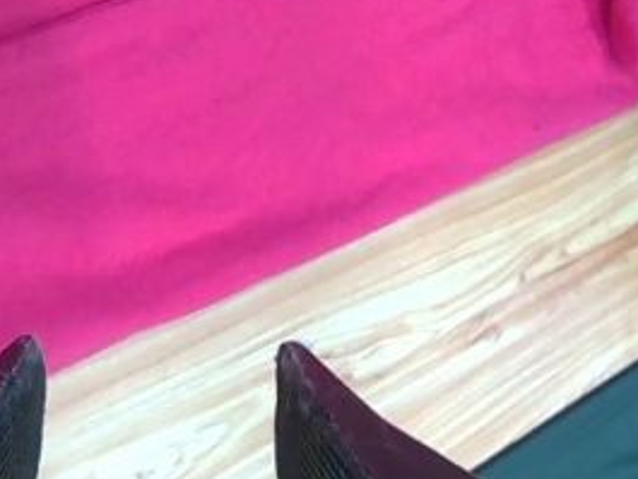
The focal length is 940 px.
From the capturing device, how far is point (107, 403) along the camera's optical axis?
29.0cm

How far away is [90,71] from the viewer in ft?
0.843

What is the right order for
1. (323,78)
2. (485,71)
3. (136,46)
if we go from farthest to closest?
(485,71), (323,78), (136,46)

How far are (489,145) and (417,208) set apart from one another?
3.9cm

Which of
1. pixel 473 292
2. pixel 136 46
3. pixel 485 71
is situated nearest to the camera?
pixel 136 46

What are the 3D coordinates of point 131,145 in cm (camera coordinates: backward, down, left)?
(-27.0, -2.7, 5.5)

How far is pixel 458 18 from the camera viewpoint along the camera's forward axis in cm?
33.6

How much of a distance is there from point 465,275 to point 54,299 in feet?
0.568

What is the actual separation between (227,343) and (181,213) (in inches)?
2.05

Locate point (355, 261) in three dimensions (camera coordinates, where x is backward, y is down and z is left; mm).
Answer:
(-341, 8, -12)

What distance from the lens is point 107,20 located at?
0.256 m

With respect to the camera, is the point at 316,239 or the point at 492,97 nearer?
the point at 316,239

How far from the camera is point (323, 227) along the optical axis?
1.050 feet

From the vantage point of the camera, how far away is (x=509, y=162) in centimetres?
36.7

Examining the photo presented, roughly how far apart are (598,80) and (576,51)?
0.057ft

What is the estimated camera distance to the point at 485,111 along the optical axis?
354 mm

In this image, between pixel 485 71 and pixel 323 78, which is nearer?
pixel 323 78

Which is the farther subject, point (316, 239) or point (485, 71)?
point (485, 71)

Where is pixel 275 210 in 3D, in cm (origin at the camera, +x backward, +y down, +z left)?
(-30.7, -0.9, 1.5)

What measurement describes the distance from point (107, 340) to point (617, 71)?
0.761ft

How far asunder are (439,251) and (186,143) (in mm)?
124

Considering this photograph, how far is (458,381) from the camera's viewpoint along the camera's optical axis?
1.280ft

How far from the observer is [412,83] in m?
0.330
